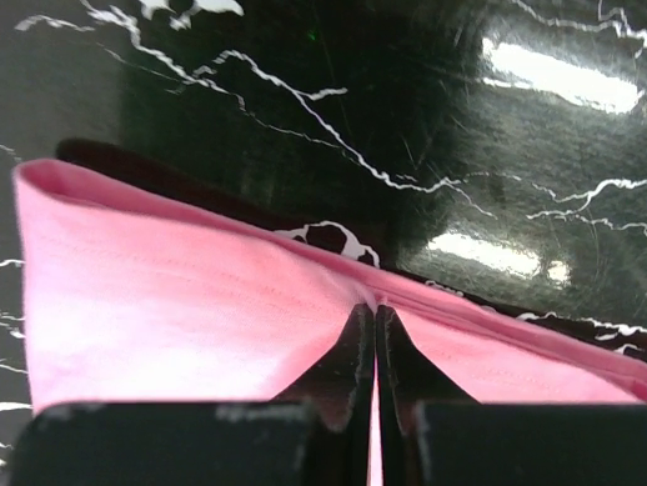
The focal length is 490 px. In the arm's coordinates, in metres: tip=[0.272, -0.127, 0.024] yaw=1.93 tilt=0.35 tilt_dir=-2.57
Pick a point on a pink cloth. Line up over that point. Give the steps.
Pink cloth: at (158, 299)
Where the gripper would land: (378, 293)
Error right in the image ~ -0.074 m
Error up in the image ~ -0.003 m
Image right, in the arm's axes = (cos(yaw), sin(yaw)) = (cos(1.93), sin(1.93)) = (-0.352, 0.936)
Image up, in the arm's axes = (-sin(yaw), cos(yaw)) = (-0.936, -0.352)
Move = error right * image right + error up * image up = -0.074 * (-0.352, 0.936) + (-0.003) * (-0.936, -0.352) = (0.029, -0.068) m
New position = tip + move = (0.272, -0.127) + (0.029, -0.068) = (0.301, -0.195) m
Distance to move = sqrt(0.029**2 + (-0.068)**2) = 0.074 m
Lined up to begin with (within 0.02 m)? 0.074 >= 0.02, so no
